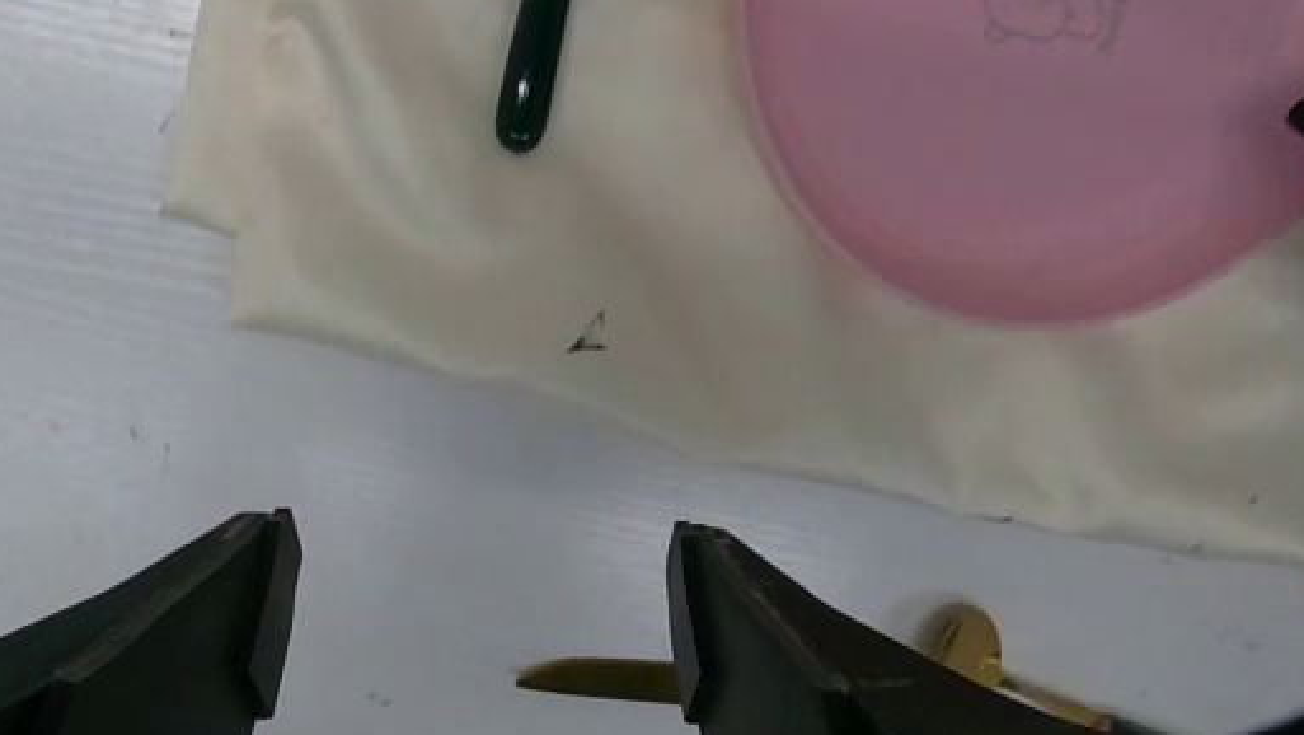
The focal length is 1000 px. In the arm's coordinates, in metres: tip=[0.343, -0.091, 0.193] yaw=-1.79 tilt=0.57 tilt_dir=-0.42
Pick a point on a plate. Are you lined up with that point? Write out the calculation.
Plate: at (1038, 34)
Spot straight below the gripper: (432, 319)
Gap right in the picture ~ 0.187 m
Gap up in the picture ~ 0.083 m
Picture right, in the arm's axes = (cos(yaw), sin(yaw)) = (cos(-1.79), sin(-1.79)) = (-0.217, -0.976)
Picture up, in the arm's axes = (-sin(yaw), cos(yaw)) = (0.976, -0.217)
Move = gap right * picture right + gap up * picture up = 0.187 * (-0.217, -0.976) + 0.083 * (0.976, -0.217) = (0.040, -0.201) m
Target = tip + move = (0.343, -0.091) + (0.040, -0.201) = (0.383, -0.292) m
Length of the move = sqrt(0.040**2 + (-0.201)**2) = 0.205 m
Lined up (within 0.02 m)? 0.205 >= 0.02, so no
